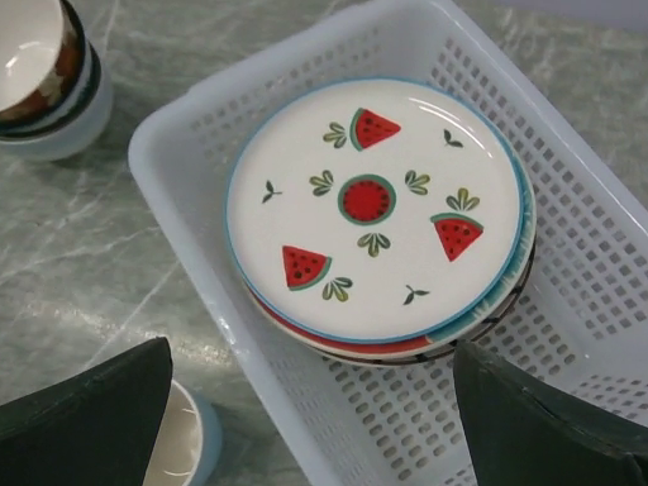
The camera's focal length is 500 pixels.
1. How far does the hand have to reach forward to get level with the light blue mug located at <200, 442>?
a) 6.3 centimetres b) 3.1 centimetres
b)
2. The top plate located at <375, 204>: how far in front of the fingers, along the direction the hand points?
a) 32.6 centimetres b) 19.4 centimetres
b)
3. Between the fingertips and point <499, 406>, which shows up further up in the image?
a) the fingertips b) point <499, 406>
a)
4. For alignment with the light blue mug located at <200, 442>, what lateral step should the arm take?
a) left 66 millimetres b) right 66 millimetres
a)
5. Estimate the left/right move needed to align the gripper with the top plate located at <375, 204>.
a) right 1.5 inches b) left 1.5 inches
a)
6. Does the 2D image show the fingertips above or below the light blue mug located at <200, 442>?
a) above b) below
a)
